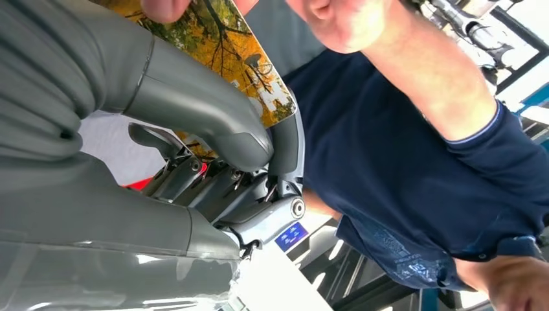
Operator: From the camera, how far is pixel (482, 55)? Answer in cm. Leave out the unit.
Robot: 166.7
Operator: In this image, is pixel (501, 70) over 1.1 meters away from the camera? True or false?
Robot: true
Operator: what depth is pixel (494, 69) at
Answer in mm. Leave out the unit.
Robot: 1638
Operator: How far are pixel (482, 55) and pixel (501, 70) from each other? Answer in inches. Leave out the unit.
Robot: 5.5
